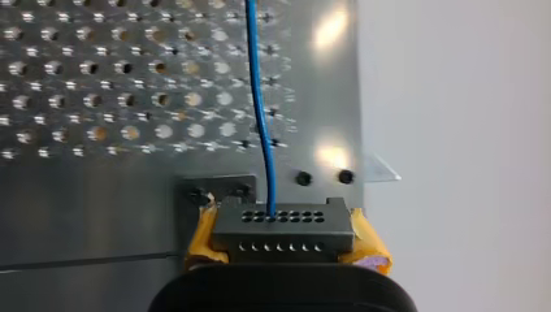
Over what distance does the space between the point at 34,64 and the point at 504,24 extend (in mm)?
326

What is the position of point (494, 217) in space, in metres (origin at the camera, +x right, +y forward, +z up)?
(0.169, 0.306, -0.040)

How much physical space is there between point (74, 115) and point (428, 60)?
9.57 inches

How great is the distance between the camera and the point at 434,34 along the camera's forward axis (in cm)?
28.6

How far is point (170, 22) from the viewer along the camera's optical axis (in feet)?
0.81

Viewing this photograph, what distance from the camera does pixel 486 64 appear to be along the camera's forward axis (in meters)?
0.30

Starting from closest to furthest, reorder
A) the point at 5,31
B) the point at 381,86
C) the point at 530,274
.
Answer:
the point at 5,31, the point at 381,86, the point at 530,274

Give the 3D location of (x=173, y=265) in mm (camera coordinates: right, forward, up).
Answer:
(-67, 255, -64)

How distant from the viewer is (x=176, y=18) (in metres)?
0.25

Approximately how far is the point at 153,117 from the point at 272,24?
0.319 feet

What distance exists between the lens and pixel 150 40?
24.4cm

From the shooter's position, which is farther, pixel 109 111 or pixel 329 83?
pixel 329 83

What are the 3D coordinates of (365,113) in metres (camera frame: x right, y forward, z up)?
(0.064, 0.285, 0.039)

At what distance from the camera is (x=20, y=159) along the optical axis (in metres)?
0.24

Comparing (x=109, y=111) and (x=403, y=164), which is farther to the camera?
(x=403, y=164)

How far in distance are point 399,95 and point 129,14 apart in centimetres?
19.0

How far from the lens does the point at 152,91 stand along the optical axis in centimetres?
24.6

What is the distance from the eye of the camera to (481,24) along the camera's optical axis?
292 millimetres

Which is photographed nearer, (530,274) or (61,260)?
(61,260)

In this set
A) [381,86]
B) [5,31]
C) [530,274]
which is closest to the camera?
[5,31]

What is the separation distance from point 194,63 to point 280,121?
66 mm

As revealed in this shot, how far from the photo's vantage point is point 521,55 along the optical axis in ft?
0.98

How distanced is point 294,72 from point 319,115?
3.3cm
